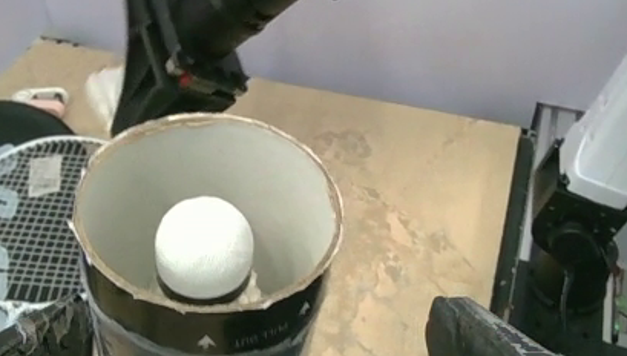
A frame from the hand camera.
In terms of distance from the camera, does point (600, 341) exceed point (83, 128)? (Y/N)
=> N
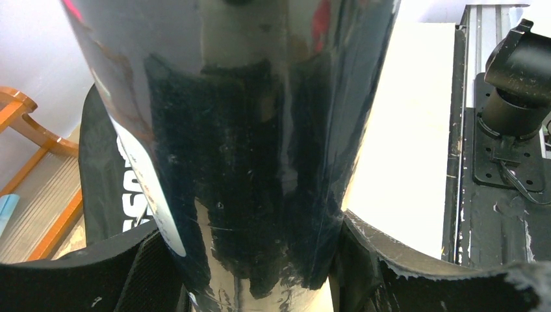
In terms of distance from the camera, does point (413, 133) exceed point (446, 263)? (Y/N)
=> Y
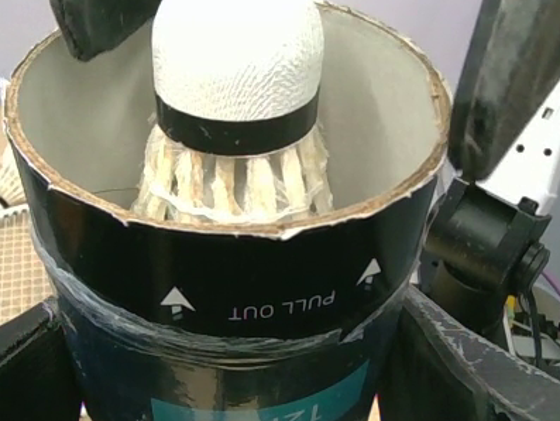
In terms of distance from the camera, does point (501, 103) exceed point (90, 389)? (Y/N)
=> N
